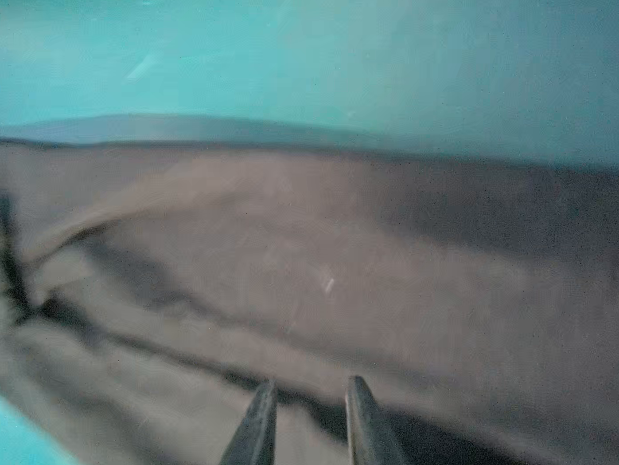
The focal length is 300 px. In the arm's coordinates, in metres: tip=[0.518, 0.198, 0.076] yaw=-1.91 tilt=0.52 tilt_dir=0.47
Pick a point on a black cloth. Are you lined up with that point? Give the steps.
Black cloth: pixel (340, 254)
Spot straight below the gripper: (347, 327)
Error right in the image ≈ -0.003 m
Error up in the image ≈ 0.034 m
Image right, in the arm's axes = (cos(yaw), sin(yaw)) = (cos(-1.91), sin(-1.91)) = (-0.333, -0.943)
Image up, in the arm's axes = (-sin(yaw), cos(yaw)) = (0.943, -0.333)
Move = error right · image right + error up · image up = -0.003 · (-0.333, -0.943) + 0.034 · (0.943, -0.333) = (0.033, -0.008) m
Target = tip + move = (0.518, 0.198) + (0.033, -0.008) = (0.551, 0.190) m
Distance to move = √(0.033² + (-0.008)²) = 0.034 m
Lined up (within 0.02 m)? 0.034 ≥ 0.02, so no
